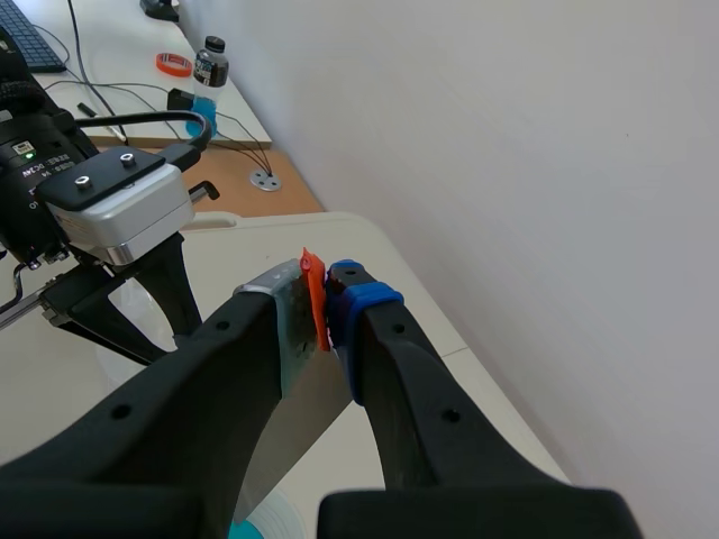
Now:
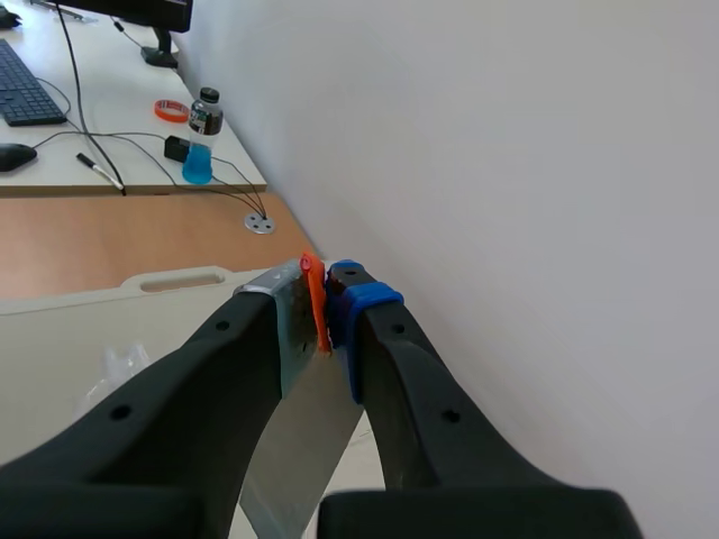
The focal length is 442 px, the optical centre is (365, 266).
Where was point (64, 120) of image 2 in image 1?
[63, 69]
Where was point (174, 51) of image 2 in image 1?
[175, 4]
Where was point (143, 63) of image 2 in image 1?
[143, 15]
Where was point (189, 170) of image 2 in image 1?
[193, 124]
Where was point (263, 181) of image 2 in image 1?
[268, 138]
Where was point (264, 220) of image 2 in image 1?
[270, 177]
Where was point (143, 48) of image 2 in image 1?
[142, 0]
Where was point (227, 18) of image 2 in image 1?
out of view
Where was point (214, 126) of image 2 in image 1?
[219, 77]
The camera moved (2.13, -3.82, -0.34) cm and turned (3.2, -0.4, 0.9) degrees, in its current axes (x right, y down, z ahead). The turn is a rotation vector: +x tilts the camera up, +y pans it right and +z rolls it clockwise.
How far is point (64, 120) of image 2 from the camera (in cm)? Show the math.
Match in image 1: (63, 69)
Lens distortion: small
Corrected for the turn = (63, 69) rotated by (-3.2, 0.4, -0.9) degrees = (71, 103)
Parallax in y = 103 - 120 = -17 px
Pixels from centre = 103 - 266 = -163 px
Depth = (focal length * move down - pixels from centre * move ahead) / parallax = (442 * (-3.82) - (-163) * (-0.34)) / (-17) = (-1688.44 - 55.42) / (-17) = -1743.86 / (-17) = 102.6 cm
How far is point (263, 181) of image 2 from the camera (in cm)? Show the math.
Match in image 1: (268, 138)
Lens distortion: small
Corrected for the turn = (268, 138) rotated by (-3.2, 0.4, -0.9) degrees = (271, 166)
Parallax in y = 166 - 181 = -15 px
Pixels from centre = 166 - 266 = -100 px
Depth = (focal length * move down - pixels from centre * move ahead) / parallax = (442 * (-3.82) - (-100) * (-0.34)) / (-15) = (-1688.44 - 34) / (-15) = -1722.44 / (-15) = 114.8 cm
